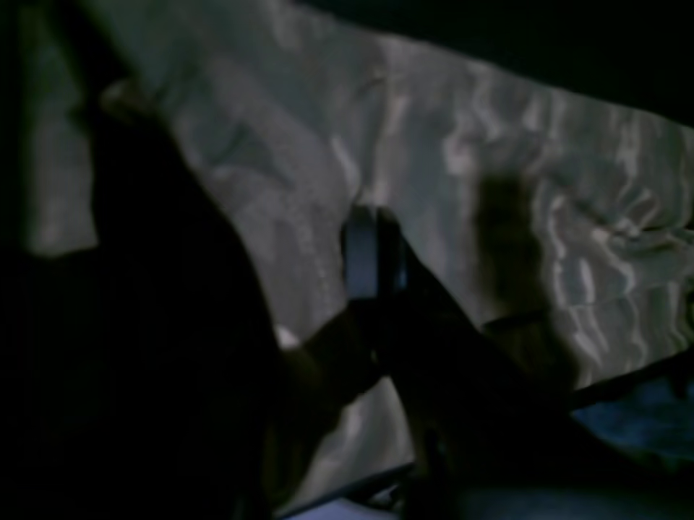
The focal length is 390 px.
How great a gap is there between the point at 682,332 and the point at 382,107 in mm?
344

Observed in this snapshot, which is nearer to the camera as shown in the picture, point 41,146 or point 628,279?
point 41,146

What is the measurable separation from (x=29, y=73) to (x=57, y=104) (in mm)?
13

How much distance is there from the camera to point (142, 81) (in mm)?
141

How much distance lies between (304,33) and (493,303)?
0.177 metres

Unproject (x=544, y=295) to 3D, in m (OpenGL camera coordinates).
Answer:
(0.129, -0.023, -0.256)

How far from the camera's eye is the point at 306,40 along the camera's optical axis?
0.185 meters

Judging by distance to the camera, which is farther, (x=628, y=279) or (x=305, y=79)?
(x=628, y=279)

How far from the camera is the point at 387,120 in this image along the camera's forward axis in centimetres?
20.4

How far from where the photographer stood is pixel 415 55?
0.213 meters

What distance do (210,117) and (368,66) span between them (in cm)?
9.2

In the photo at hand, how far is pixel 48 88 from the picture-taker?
13.6 centimetres

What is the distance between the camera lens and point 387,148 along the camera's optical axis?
20.4cm

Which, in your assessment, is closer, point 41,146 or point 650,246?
point 41,146

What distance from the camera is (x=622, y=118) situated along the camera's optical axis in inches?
12.30

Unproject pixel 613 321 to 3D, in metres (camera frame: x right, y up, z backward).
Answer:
(0.200, -0.046, -0.292)

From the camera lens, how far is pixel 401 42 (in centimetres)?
20.9
